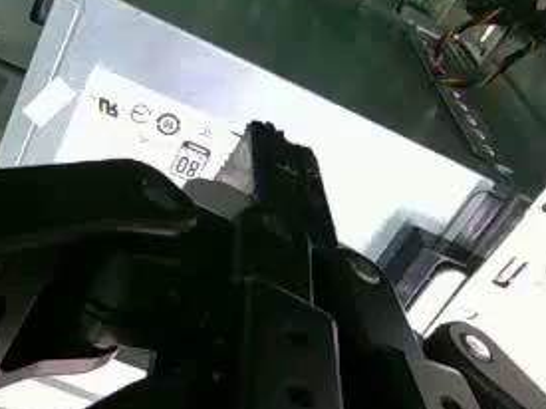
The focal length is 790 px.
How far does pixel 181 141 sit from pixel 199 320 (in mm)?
115

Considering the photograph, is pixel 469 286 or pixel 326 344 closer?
pixel 326 344

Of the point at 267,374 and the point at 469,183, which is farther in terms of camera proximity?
the point at 469,183

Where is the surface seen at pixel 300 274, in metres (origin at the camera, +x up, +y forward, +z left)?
(-0.010, 0.112, -0.004)

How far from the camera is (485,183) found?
0.232 meters

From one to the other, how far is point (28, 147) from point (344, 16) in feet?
0.481

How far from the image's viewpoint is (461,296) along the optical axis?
23.6 cm

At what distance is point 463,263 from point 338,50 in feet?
0.274

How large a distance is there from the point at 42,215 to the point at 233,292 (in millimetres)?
26

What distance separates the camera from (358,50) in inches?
11.07

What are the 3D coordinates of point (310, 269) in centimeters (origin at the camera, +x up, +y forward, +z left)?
(-1.0, 12.0, -0.6)

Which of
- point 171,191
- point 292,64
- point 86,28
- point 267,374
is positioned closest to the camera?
point 267,374

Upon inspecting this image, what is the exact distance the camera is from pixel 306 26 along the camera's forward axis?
273 millimetres

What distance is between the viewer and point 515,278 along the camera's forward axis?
0.766 feet

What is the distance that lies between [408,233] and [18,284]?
0.159 meters

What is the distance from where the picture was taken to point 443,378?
99mm

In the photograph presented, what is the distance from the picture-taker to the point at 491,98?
29.4 cm

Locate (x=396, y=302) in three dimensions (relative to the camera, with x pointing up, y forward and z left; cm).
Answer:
(-1.5, 12.1, -1.9)

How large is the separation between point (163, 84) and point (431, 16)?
0.575ft

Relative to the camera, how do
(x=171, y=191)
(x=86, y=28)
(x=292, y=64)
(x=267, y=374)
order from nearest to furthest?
(x=267, y=374), (x=171, y=191), (x=86, y=28), (x=292, y=64)

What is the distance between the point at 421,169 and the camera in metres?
0.229

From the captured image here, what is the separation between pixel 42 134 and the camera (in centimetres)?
22.0
